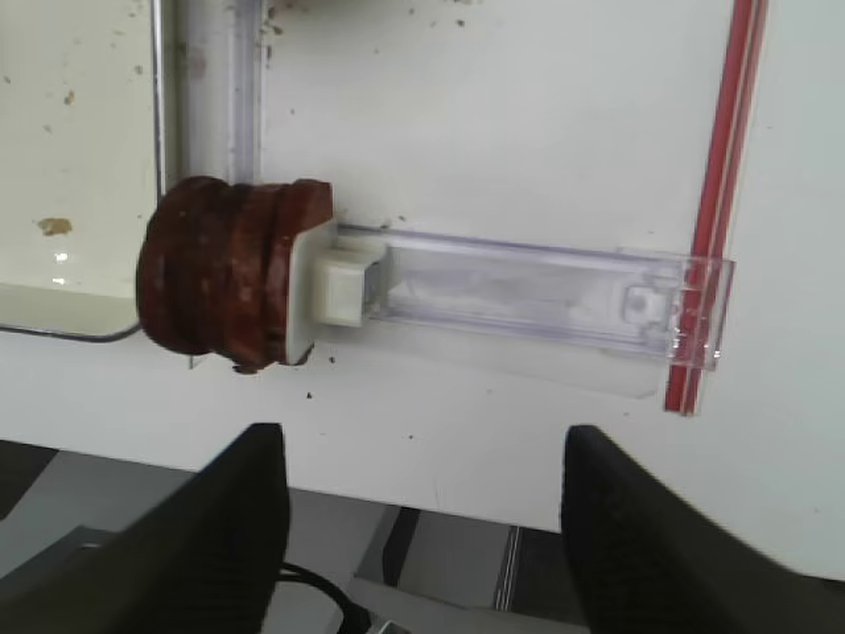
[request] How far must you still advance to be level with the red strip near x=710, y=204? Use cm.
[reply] 11.4 cm
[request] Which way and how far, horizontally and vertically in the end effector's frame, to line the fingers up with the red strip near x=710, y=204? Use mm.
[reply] right by 96 mm; up by 23 mm
